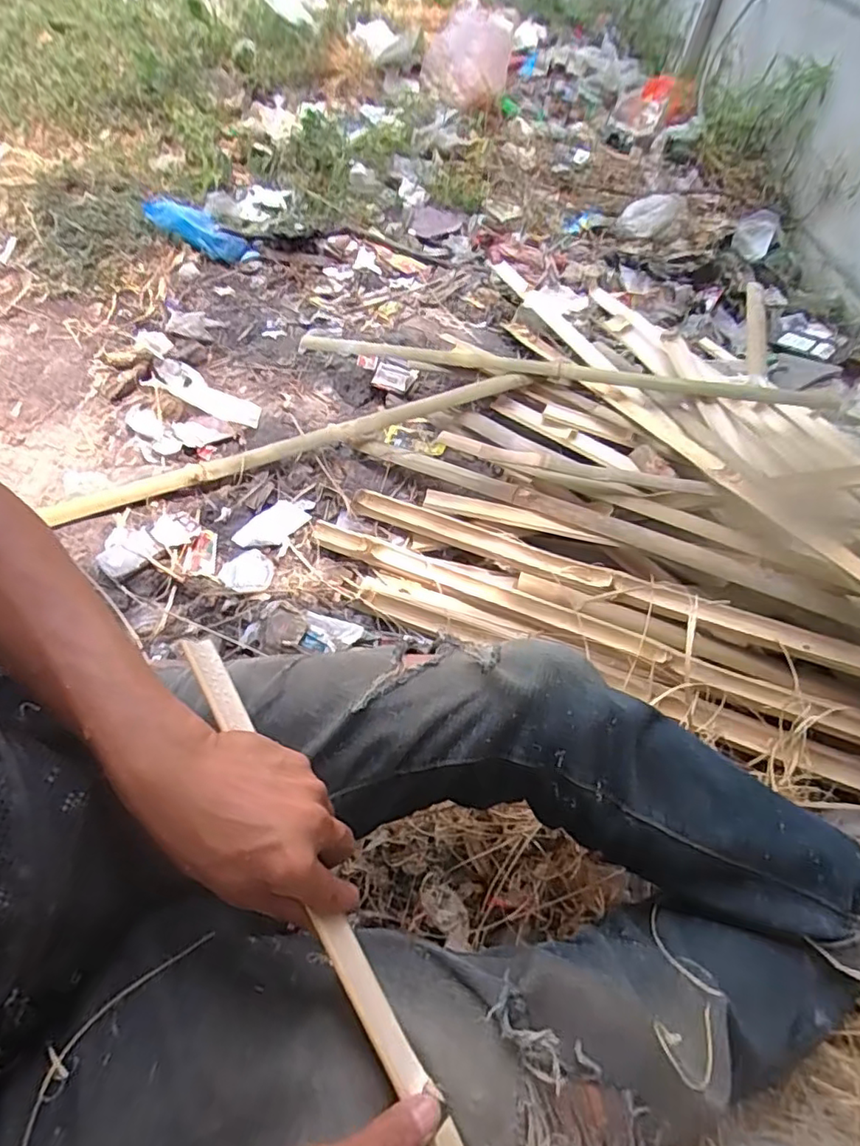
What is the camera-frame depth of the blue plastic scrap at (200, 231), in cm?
123.3
